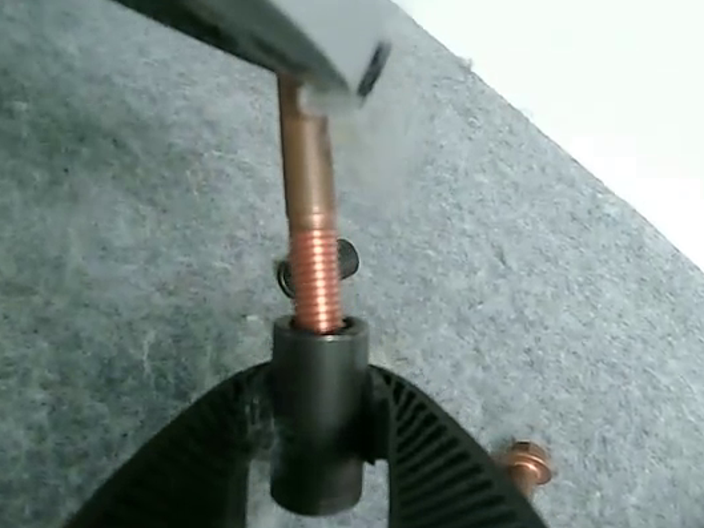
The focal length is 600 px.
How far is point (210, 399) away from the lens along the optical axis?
10.8 cm

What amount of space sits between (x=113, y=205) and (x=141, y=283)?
3.9 centimetres

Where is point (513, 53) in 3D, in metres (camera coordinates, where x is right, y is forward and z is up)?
(0.121, 0.453, 0.158)

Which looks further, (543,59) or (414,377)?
(543,59)

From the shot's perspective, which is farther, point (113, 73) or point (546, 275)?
point (546, 275)

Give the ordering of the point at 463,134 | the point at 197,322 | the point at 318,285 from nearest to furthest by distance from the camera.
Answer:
the point at 318,285, the point at 197,322, the point at 463,134

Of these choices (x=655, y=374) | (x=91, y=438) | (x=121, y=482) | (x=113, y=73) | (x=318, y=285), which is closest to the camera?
(x=121, y=482)

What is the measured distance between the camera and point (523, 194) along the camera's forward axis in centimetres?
38.5

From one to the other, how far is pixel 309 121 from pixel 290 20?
3.5cm

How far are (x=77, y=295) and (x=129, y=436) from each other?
2.12 inches

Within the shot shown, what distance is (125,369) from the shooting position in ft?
0.65

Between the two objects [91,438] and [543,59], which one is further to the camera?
[543,59]

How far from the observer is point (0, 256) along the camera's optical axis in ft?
0.67

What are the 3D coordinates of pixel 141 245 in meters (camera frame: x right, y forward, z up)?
(-0.081, 0.231, 0.007)

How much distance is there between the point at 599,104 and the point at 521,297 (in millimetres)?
194

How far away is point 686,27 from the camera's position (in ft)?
1.25

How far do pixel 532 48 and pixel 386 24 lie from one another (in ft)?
0.37

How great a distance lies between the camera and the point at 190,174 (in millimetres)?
267

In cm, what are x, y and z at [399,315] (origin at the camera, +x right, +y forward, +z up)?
(2.1, 26.7, -2.3)

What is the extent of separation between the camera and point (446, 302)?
28.7 centimetres

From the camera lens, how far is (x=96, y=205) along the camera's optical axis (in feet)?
0.77

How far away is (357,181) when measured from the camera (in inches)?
12.55

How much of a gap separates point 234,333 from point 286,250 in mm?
52
